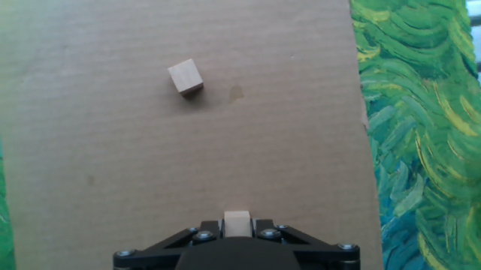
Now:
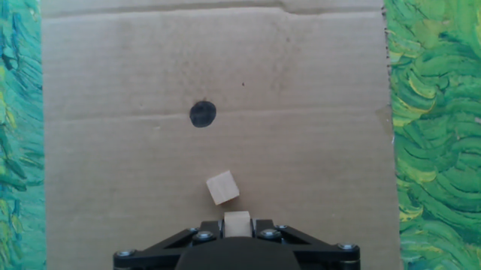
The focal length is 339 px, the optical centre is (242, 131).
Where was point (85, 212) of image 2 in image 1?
[34, 72]
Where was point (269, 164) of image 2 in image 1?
[224, 10]
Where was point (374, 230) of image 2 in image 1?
[334, 71]
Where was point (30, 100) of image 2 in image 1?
out of view
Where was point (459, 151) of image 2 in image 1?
out of view
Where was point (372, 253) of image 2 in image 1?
[333, 93]
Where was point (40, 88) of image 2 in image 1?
out of view
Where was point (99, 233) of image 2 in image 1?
[52, 92]
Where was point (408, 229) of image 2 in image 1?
[367, 70]
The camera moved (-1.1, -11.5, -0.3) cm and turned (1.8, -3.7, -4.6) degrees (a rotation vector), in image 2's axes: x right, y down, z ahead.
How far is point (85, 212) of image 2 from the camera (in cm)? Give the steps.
Same point in image 1: (34, 72)
Lens distortion: small
Without the rotation = (34, 72) rotated by (-1.8, 3.7, 4.6) degrees = (69, 70)
Shift in y = 70 − 212 = -142 px
Pixels from centre = 70 − 131 = -61 px
Depth = (focal length × move down − pixels from centre × move ahead) ÷ shift = (339 × (-11.5) − (-61) × (-0.3)) ÷ (-142) = (-3898.5 − 18.3) ÷ (-142) = -3916.8 ÷ (-142) = 27.6 cm
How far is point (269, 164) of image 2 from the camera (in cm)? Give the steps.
Same point in image 1: (224, 10)
Lens distortion: small
Without the rotation = (224, 10) rotated by (-1.8, 3.7, 4.6) degrees = (255, 22)
Shift in y = 22 − 164 = -142 px
Pixels from centre = 22 − 131 = -109 px
Depth = (focal length × move down − pixels from centre × move ahead) ÷ shift = (339 × (-11.5) − (-109) × (-0.3)) ÷ (-142) = (-3898.5 − 32.7) ÷ (-142) = -3931.2 ÷ (-142) = 27.7 cm
